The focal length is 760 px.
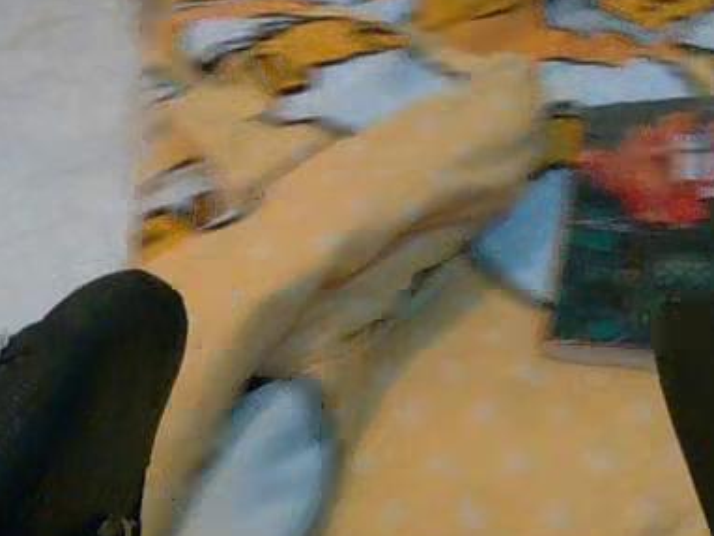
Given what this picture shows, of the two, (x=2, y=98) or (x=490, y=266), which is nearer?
(x=490, y=266)

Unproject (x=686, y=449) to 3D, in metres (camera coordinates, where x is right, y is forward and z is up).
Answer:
(0.041, 0.095, -0.022)

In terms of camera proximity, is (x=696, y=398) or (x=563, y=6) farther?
(x=563, y=6)

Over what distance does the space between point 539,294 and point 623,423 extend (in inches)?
3.18

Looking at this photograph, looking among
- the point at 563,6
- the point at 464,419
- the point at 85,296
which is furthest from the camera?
the point at 563,6

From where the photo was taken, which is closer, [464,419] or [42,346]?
[42,346]

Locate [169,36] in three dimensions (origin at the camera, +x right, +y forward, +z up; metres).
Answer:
(-0.137, 0.557, 0.169)

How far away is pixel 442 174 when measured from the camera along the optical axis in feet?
1.18

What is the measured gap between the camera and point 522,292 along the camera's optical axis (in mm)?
369

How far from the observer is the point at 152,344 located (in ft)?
0.31

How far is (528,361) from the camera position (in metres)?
0.34

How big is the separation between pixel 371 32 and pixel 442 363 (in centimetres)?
26.9

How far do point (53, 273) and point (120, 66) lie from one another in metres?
0.33

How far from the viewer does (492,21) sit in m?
0.62

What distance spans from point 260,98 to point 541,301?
8.76 inches

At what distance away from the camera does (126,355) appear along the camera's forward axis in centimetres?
8.5

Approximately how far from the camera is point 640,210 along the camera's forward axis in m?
0.40

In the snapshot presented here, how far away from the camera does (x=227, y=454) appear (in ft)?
1.00

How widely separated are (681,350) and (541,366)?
0.24 metres

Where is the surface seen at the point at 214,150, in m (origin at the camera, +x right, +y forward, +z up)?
(-0.079, 0.423, 0.065)

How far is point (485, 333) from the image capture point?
35.3cm

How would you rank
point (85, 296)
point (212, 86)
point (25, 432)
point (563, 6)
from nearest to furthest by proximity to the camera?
1. point (25, 432)
2. point (85, 296)
3. point (212, 86)
4. point (563, 6)

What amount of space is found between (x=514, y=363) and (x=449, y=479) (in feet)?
0.21
